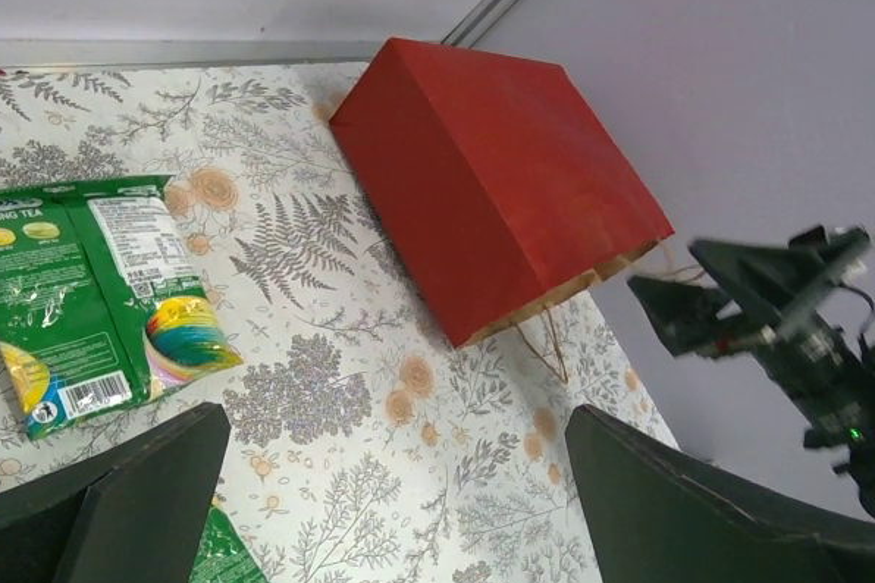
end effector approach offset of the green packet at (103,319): 15.0 centimeters.
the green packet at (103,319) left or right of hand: Left.
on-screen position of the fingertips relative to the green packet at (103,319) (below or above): Below.
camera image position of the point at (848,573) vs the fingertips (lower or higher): Lower.
